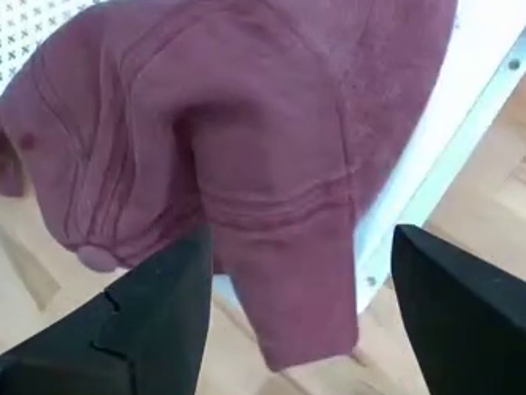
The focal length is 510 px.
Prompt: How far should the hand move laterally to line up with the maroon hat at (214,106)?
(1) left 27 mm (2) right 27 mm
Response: (1)

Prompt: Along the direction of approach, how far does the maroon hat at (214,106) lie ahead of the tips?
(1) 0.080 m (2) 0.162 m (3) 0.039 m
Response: (1)

